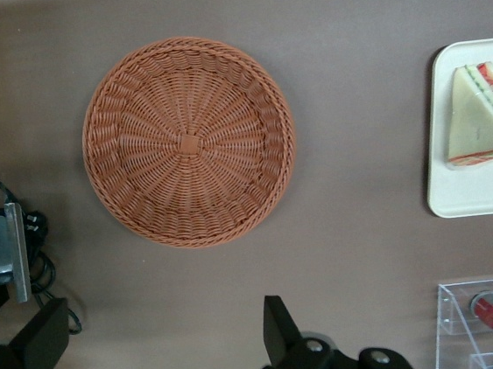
1. The round basket at <188, 135> — how wide is it in reality?
about 11.3 inches
2. Give me the range from the camera to the round basket at <188, 135>.
about 19.7 inches
3. Compute the depth of the tray at <461, 191> in camera coordinates.
about 20.8 inches
